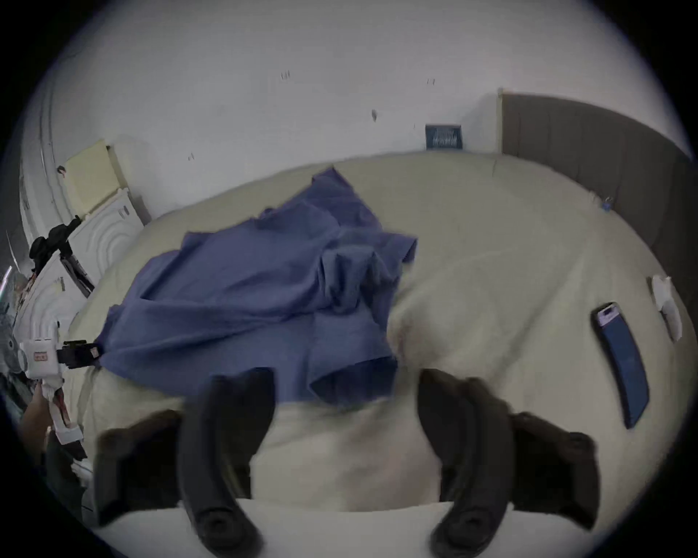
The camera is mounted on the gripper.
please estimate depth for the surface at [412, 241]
0.229 metres
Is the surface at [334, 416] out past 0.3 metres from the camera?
No
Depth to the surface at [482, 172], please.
0.410 metres
